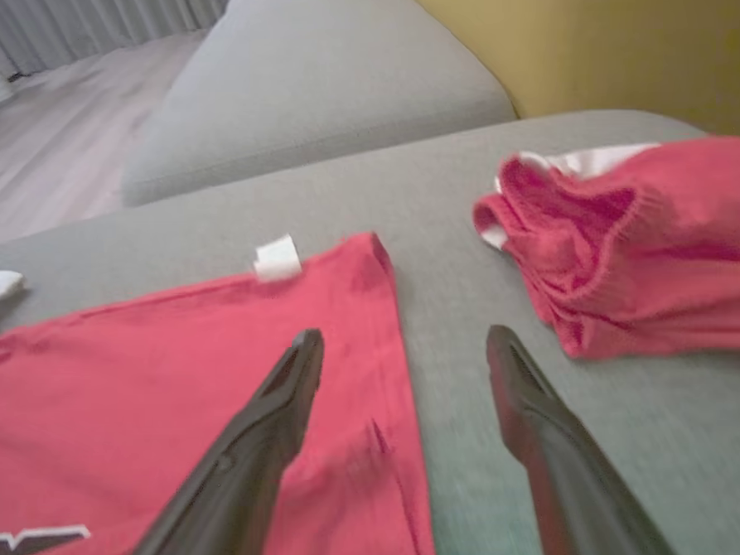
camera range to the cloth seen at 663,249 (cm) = 17
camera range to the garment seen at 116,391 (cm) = 22
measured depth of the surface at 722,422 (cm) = 15
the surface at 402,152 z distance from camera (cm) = 38
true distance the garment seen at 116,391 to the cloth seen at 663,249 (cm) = 28
